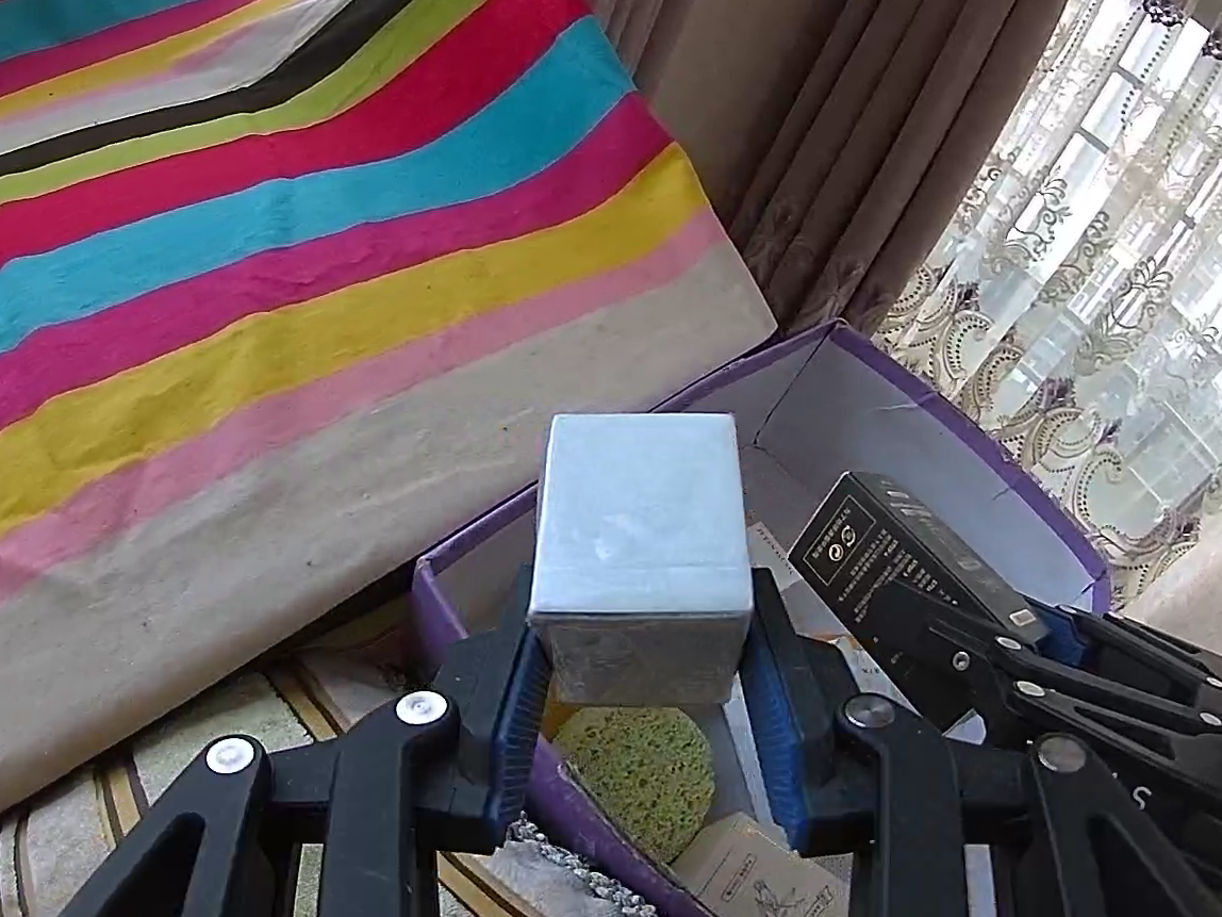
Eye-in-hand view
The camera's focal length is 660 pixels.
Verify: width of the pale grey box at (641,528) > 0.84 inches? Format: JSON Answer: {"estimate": true}
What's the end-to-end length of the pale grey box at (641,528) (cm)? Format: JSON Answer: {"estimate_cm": 5.3}
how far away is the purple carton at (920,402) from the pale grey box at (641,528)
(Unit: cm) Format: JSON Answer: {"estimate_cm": 32.4}
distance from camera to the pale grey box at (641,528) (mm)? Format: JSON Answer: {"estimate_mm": 99}
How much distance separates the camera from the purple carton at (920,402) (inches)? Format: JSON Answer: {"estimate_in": 14.7}
